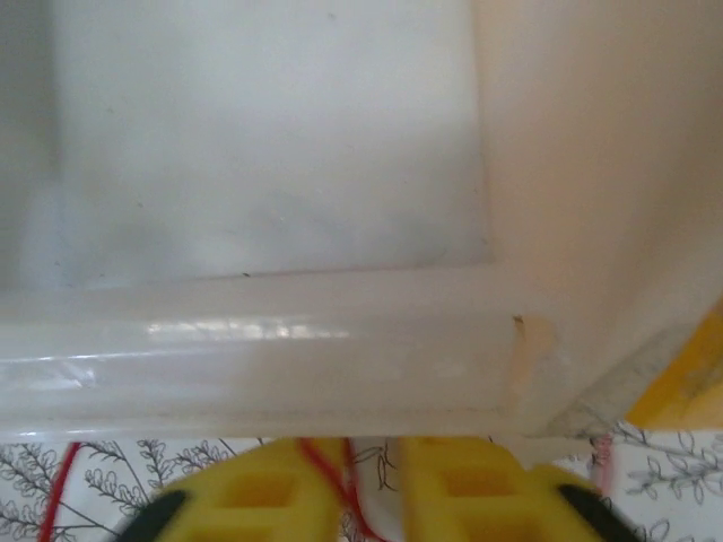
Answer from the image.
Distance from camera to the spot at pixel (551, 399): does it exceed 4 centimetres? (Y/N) Y
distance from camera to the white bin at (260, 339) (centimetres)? 5.7
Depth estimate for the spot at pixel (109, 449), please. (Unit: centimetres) 10.6
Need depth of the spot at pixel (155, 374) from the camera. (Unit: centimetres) 6.2
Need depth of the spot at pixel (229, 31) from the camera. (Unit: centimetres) 10.0
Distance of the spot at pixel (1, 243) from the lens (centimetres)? 8.9
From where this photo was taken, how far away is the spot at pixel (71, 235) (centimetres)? 10.3
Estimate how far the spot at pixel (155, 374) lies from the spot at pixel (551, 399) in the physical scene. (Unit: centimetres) 5.4
